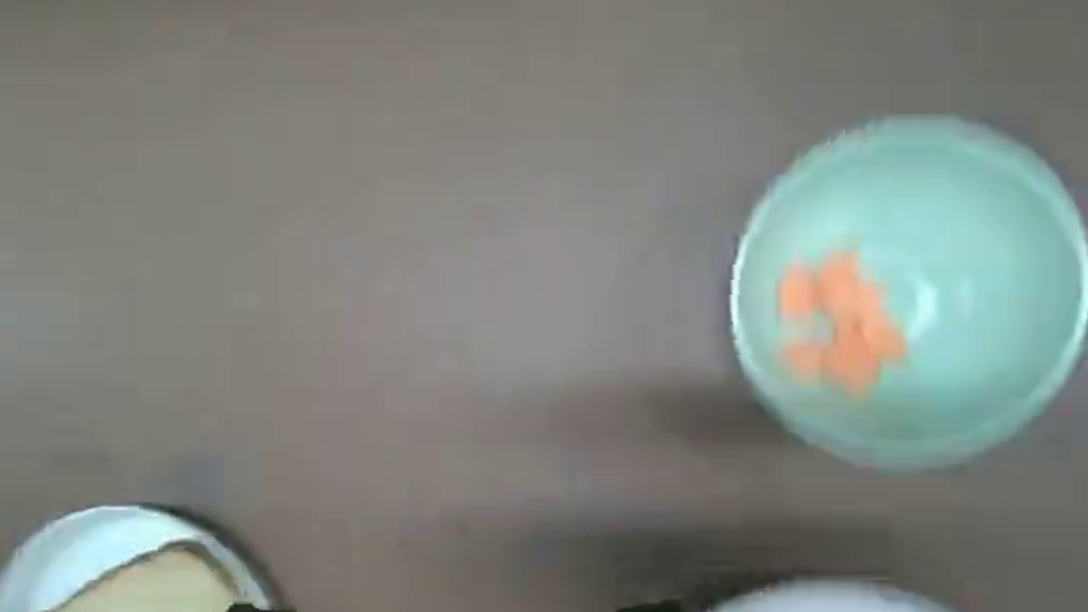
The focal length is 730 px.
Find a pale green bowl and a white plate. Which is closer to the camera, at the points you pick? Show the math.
Pale green bowl: pixel (970, 233), depth ~ 28.3 cm
White plate: pixel (79, 545), depth ~ 40.6 cm
Comparison: 28.3 < 40.6
Closer: pale green bowl
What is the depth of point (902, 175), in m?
0.29
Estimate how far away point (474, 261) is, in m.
0.35
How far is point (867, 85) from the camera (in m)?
0.31
